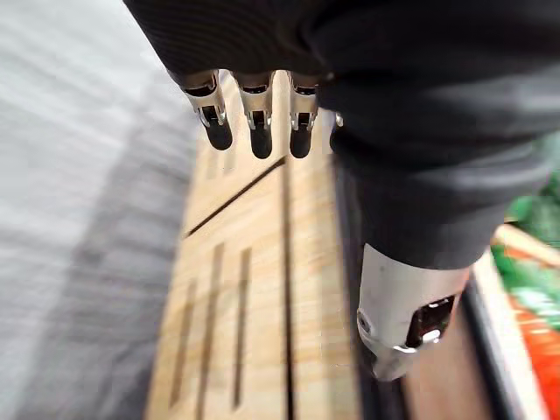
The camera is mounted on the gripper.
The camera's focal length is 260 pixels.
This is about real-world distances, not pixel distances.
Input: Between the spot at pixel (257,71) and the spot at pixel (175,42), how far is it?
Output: approximately 2.4 centimetres
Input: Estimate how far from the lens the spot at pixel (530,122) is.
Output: approximately 4.5 centimetres
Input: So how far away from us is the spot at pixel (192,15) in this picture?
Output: approximately 6.3 centimetres
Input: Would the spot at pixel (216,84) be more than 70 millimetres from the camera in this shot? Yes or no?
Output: yes
